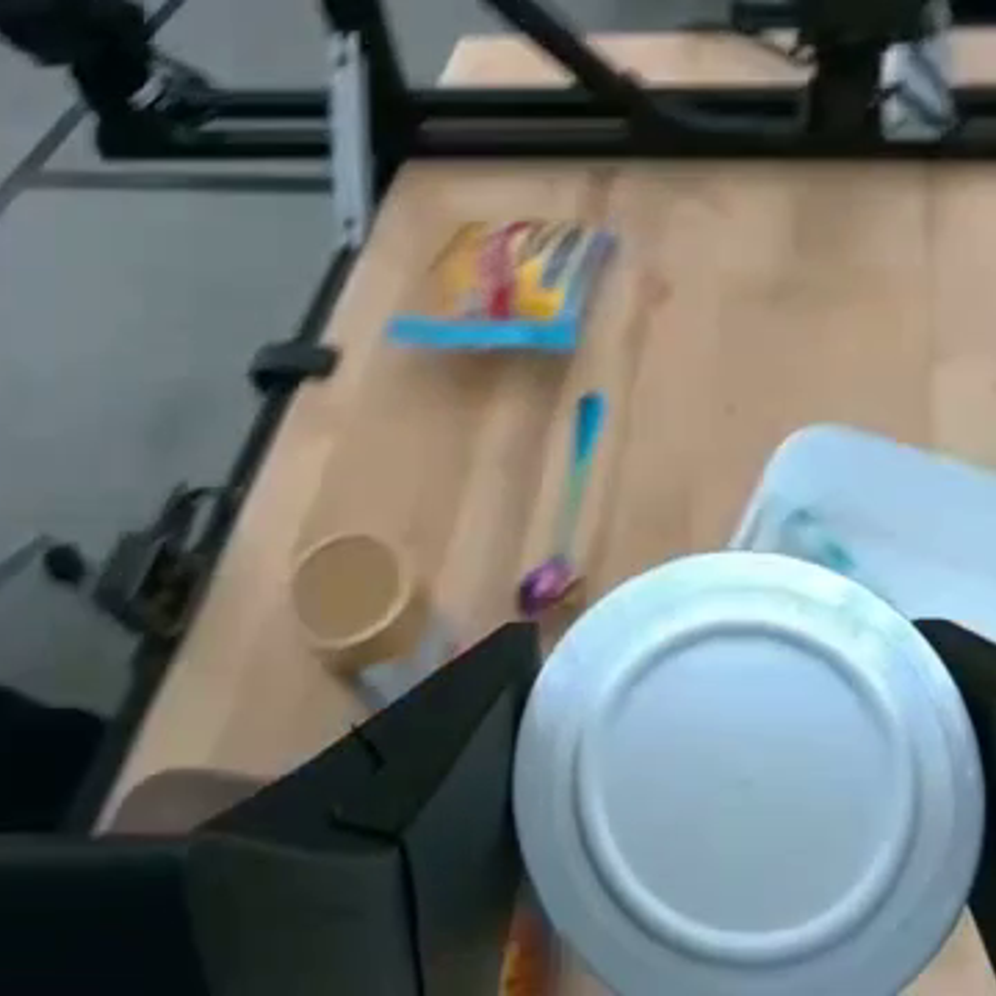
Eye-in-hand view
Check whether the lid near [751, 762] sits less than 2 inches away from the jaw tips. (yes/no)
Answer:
yes
